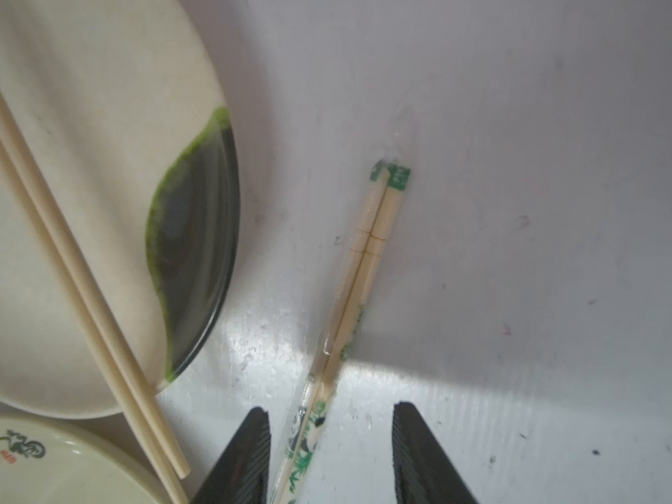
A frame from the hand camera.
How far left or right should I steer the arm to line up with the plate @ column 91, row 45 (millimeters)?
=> 70 millimeters to the left
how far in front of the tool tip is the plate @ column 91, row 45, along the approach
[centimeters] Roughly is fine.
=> 5 centimeters
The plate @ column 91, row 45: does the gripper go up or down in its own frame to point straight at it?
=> up
